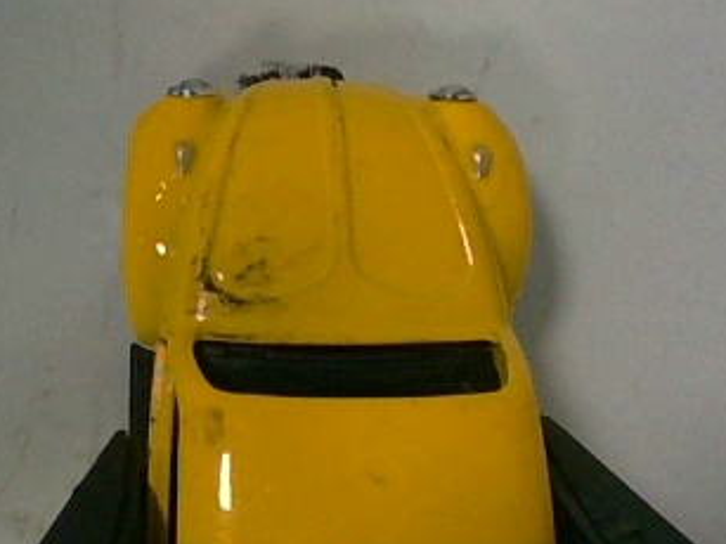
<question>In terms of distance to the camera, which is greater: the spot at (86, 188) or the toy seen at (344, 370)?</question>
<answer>spot at (86, 188)</answer>
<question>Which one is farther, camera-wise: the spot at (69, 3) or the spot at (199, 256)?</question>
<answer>spot at (69, 3)</answer>
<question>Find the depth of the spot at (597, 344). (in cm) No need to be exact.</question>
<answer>13</answer>
